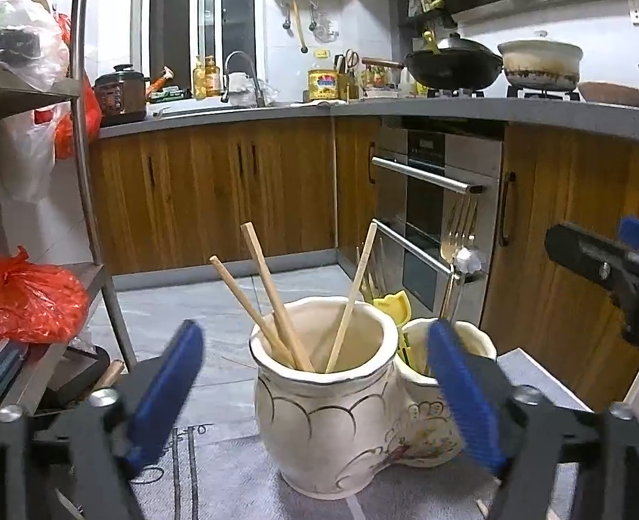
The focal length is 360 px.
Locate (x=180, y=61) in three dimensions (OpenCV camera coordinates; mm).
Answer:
(-857, -1204, 1829)

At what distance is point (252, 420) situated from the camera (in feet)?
0.96

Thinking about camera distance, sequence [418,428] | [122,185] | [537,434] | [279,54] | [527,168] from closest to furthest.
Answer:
[537,434] → [418,428] → [527,168] → [122,185] → [279,54]

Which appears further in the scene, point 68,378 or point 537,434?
point 68,378

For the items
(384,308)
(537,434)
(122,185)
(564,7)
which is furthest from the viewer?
(122,185)

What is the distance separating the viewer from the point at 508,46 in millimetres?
709

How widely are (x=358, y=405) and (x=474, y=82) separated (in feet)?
3.85

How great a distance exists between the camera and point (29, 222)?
34.39 inches

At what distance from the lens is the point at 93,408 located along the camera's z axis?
67 millimetres

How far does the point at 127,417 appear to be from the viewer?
0.222ft

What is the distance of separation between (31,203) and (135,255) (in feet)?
2.18

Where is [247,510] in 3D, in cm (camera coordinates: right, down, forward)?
(-5.1, 18.4, 21.1)

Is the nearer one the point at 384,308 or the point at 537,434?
the point at 537,434

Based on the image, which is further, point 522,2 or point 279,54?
point 279,54

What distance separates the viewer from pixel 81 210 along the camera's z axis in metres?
1.38

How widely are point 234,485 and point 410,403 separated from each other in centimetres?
14.9

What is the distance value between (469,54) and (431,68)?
0.14 metres

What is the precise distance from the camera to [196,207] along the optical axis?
5.011 feet

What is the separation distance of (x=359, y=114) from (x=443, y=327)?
4.244ft

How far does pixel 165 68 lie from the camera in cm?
181.7

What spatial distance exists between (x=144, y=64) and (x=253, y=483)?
90.29 inches

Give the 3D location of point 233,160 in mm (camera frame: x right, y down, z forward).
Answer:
(-379, -435, 1499)

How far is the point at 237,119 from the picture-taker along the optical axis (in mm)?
1437
